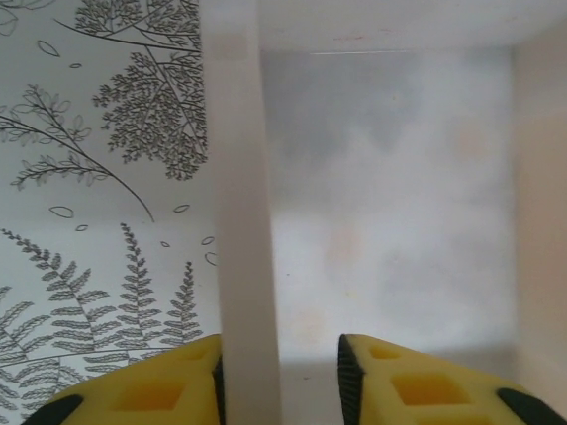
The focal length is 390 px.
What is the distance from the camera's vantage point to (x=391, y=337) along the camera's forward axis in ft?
0.494

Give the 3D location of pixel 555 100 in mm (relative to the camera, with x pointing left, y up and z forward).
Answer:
(-92, 38, 129)

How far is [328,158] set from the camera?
5.69 inches

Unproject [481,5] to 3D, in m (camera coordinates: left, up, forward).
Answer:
(-0.058, 0.061, 0.112)

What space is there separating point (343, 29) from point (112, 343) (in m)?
0.140

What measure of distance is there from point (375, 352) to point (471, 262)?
92 mm

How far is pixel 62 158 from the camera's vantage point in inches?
5.52

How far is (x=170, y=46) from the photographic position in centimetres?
14.1

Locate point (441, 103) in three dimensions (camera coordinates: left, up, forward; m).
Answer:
(-0.060, 0.042, 0.146)

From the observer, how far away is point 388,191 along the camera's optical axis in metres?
0.147

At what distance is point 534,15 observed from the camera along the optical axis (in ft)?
0.395

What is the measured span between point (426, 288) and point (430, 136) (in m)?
0.059

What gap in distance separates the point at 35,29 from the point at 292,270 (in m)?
0.129

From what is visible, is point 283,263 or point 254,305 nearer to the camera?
point 254,305

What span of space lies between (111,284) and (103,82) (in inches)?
2.95

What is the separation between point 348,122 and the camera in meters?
0.144

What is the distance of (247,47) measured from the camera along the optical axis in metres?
0.066

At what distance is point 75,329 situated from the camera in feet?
0.472

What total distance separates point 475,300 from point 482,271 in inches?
0.48

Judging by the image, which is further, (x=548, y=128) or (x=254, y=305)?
(x=548, y=128)
